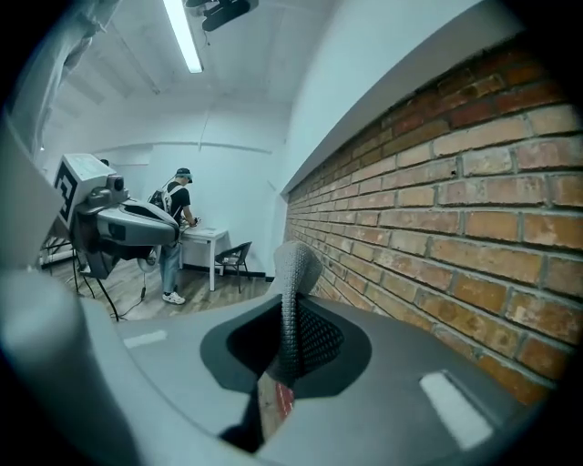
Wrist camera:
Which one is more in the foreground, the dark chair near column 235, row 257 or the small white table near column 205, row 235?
small white table
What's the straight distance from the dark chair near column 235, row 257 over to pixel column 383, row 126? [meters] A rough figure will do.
2.0
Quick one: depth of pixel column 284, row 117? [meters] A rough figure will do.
2.1
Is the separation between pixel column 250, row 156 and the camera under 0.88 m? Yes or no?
No
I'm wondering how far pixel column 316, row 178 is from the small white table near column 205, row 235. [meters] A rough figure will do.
1.4
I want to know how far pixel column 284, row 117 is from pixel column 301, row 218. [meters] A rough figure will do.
2.1
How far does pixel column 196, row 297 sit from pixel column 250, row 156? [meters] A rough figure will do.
2.2
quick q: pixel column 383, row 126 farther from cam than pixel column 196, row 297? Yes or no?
No
